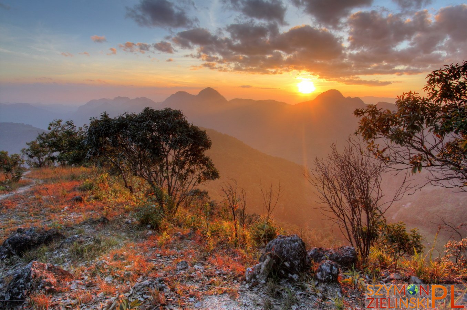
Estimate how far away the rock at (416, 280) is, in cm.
368.4
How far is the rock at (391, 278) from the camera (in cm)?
385.7
